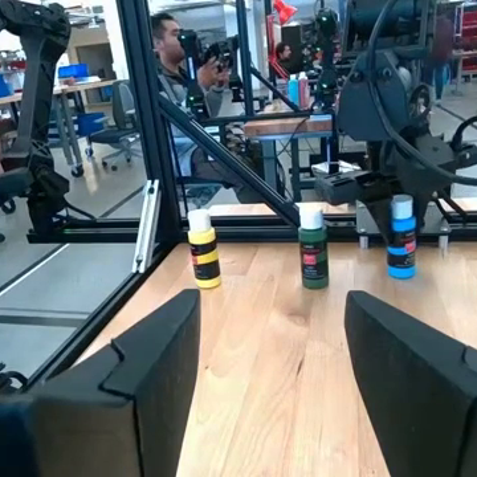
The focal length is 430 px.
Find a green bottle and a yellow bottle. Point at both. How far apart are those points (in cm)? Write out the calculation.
Green bottle: pixel (312, 232), depth ≈ 50.2 cm
Yellow bottle: pixel (203, 233), depth ≈ 53.3 cm
Gap in the image plane ≈ 12.9 cm
Depth gap = 53.3 - 50.2 = 3.1 cm
Straight-line distance = sqrt(gap in the image plane^2 + depth gap^2) = sqrt(12.9^2 + 3.1^2) = 13.3 cm
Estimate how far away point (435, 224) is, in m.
0.61
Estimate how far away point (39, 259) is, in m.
2.87
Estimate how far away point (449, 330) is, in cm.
42.5
